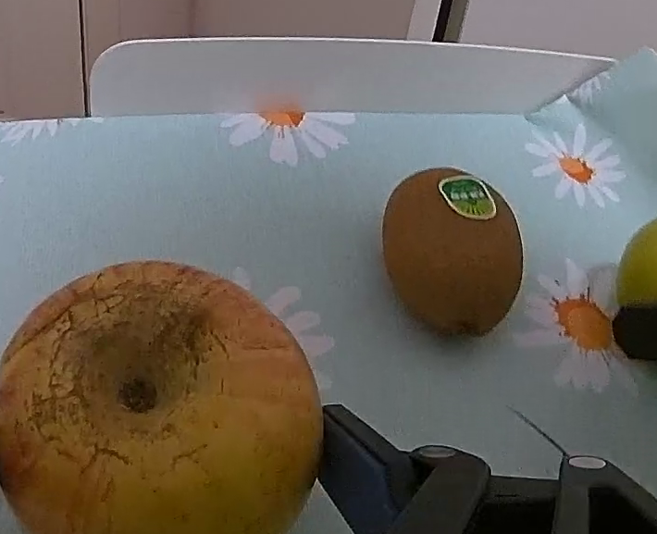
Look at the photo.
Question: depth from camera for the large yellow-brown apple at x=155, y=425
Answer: Roughly 11.6cm.

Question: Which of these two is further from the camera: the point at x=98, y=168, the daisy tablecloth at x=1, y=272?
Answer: The point at x=98, y=168 sits farther back.

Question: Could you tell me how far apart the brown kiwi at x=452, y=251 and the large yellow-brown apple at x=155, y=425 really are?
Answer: Close to 12.4cm.

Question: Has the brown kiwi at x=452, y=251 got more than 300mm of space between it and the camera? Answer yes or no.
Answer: no

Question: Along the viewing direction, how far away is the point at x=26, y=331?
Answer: Looks like 12.9cm.

